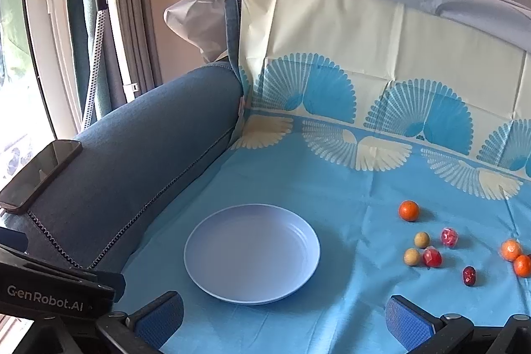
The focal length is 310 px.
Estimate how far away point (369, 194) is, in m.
0.589
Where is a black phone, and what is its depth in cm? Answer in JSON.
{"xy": [38, 175], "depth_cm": 34.9}
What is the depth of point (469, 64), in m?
0.568
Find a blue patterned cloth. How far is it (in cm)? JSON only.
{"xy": [363, 194], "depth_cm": 58.9}
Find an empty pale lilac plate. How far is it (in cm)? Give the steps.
Pixel: (252, 253)
Edges: (183, 254), (320, 254)
Apparent size = 320 - 183 = 137 px
Actual size ≈ 19.8 cm
Distance from the camera = focal length · actual size / apparent size = 310 · 19.8 / 137 = 44.8 cm
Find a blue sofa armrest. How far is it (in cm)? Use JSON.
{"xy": [138, 160], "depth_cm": 47.0}
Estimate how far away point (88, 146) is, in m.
0.422
